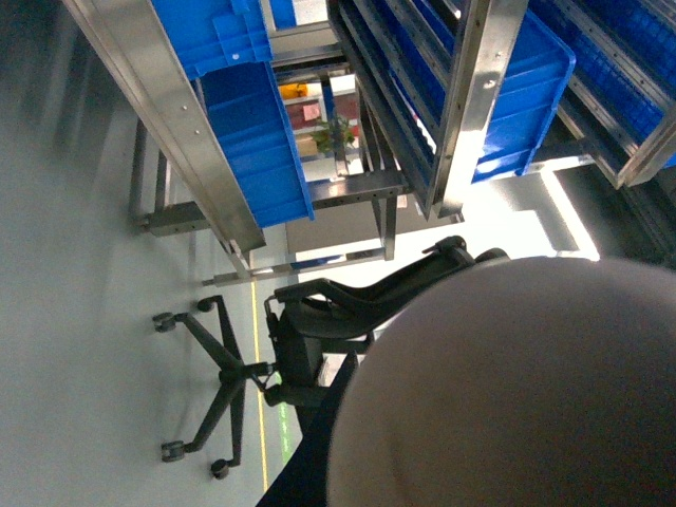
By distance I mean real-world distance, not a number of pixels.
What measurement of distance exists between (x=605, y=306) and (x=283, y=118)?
857 mm

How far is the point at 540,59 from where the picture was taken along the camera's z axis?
78.8 cm

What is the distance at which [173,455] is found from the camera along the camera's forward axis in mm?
1133

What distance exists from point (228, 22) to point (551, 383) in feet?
2.44

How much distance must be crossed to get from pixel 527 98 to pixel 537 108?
0.04m

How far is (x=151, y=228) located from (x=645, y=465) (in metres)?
1.35

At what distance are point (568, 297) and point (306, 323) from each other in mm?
1163

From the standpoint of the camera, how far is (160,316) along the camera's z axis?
1.26 metres

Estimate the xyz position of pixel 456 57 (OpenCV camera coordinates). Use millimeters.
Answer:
(183, -346, 710)

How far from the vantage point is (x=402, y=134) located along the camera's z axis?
3.894 ft

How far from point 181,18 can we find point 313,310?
3.056 ft

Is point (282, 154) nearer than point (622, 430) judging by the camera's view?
No

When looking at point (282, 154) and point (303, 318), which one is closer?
point (282, 154)

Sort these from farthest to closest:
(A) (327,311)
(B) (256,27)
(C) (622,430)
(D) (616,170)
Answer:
(A) (327,311), (D) (616,170), (B) (256,27), (C) (622,430)

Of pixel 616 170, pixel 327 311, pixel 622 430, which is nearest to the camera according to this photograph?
pixel 622 430

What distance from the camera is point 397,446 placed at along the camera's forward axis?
102mm

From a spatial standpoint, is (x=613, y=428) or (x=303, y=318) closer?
(x=613, y=428)

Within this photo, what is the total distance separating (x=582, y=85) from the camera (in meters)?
1.19

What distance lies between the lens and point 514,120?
89.0 cm

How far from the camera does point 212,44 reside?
2.269 ft

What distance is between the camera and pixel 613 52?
104.6 centimetres

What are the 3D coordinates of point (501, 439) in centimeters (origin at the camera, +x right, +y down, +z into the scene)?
(3.2, 3.8, 9.0)

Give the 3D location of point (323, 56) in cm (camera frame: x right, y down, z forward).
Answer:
(-8.9, -75.4, 154.3)
